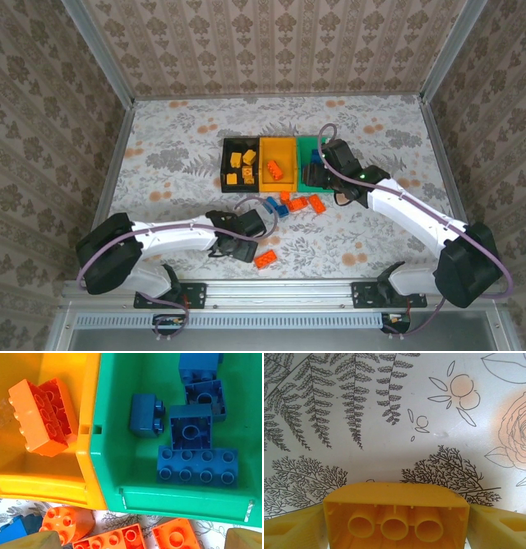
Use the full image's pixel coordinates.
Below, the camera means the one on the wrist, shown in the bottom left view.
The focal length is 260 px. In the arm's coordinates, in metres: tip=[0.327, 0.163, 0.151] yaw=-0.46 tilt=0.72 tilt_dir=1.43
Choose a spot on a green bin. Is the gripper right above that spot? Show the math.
Green bin: at (138, 353)
Where the gripper would land: (182, 521)
Offset right in the picture ≈ -0.029 m
Offset up in the picture ≈ 0.148 m
Picture right, in the arm's axes = (cos(yaw), sin(yaw)) = (cos(-0.46), sin(-0.46)) = (0.896, -0.444)
Picture up, in the arm's axes = (-sin(yaw), cos(yaw)) = (0.444, 0.896)
Move = offset right · picture right + offset up · picture up = -0.029 · (0.896, -0.444) + 0.148 · (0.444, 0.896) = (0.040, 0.145) m
Target = tip + move = (0.327, 0.163) + (0.040, 0.145) = (0.367, 0.308) m
Length of the move = √(0.040² + 0.145²) = 0.150 m
Lined up (within 0.02 m)? 0.150 ≥ 0.02, so no
